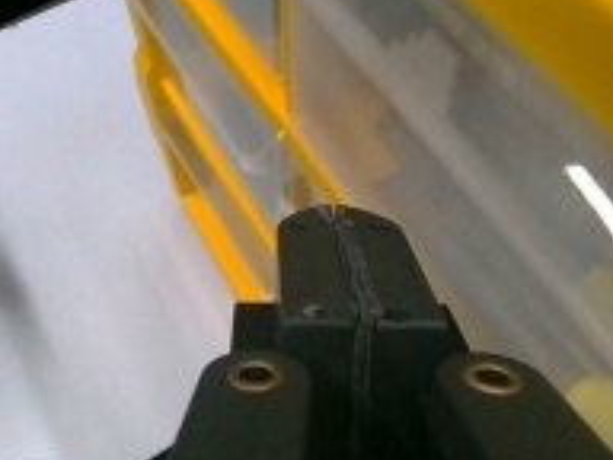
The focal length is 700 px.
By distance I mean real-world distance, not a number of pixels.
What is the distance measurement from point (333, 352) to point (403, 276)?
0.017 meters

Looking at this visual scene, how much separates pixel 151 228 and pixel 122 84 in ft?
0.398

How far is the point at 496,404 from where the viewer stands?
0.231ft

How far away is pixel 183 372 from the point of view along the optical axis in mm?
376

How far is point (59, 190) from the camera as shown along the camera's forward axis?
17.18 inches

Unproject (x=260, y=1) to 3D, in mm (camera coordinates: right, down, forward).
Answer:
(-13, -63, 190)

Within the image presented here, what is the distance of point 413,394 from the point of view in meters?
0.084

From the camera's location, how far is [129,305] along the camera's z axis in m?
0.397

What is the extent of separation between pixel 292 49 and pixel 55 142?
33.1 cm

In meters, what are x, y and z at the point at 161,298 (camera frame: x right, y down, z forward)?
(-0.084, 0.040, 0.398)

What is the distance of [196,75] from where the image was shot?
246mm

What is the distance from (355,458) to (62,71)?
0.462m

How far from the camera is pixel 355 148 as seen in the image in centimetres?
17.0

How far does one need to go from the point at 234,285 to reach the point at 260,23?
0.209m

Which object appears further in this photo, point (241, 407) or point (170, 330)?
point (170, 330)

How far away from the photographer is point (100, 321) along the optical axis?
0.392 m

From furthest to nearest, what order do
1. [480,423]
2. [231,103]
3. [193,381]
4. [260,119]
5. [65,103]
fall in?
[65,103] → [193,381] → [231,103] → [260,119] → [480,423]

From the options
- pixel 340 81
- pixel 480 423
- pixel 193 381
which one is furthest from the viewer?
pixel 193 381

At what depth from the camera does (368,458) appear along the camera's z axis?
86mm

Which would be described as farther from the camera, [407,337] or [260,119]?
[260,119]

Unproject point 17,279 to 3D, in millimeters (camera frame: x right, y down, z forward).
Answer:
(-173, 30, 405)

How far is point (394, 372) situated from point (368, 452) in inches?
0.42

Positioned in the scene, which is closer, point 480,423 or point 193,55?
point 480,423
